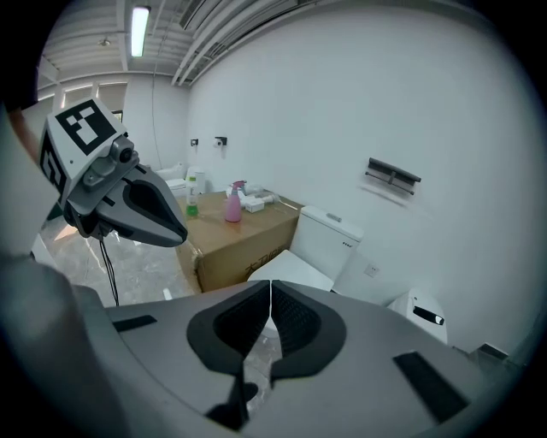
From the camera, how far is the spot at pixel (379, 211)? The depth is 652 millimeters.
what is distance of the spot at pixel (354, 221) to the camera Depth: 768 millimeters.
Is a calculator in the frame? No
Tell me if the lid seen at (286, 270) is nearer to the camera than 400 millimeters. No
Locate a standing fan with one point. I can't find the standing fan in this picture.
